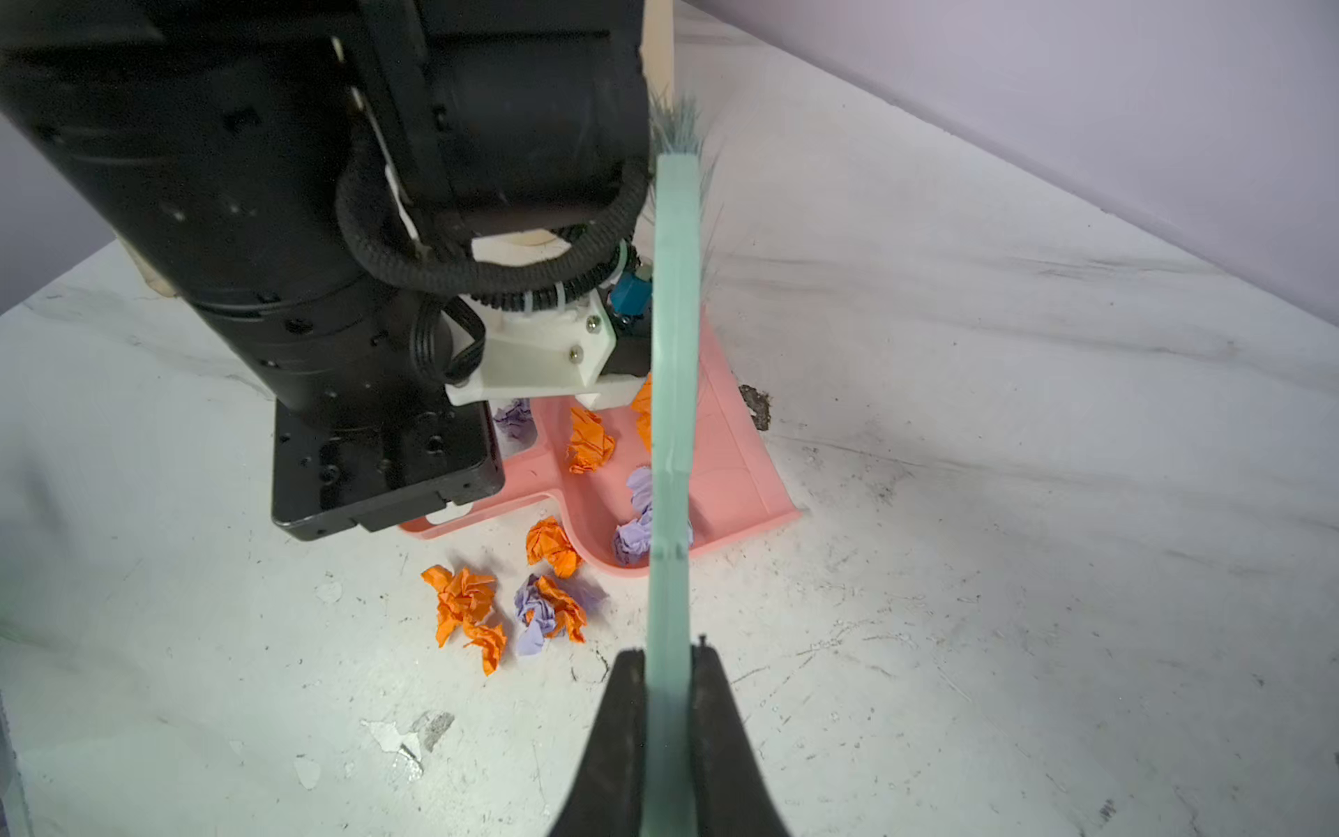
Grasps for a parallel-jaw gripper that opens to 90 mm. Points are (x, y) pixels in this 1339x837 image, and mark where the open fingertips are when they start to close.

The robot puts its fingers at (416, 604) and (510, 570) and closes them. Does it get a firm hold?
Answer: Yes

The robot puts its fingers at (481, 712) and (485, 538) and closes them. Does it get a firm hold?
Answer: Yes

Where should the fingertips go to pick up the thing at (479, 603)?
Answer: [[419, 610], [511, 578]]

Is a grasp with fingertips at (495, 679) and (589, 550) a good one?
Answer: No

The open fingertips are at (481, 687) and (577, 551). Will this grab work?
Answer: No

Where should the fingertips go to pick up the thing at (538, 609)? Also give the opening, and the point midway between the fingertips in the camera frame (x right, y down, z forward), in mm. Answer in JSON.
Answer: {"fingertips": [[504, 618], [603, 603]], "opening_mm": 56, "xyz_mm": [-60, 107, 261]}

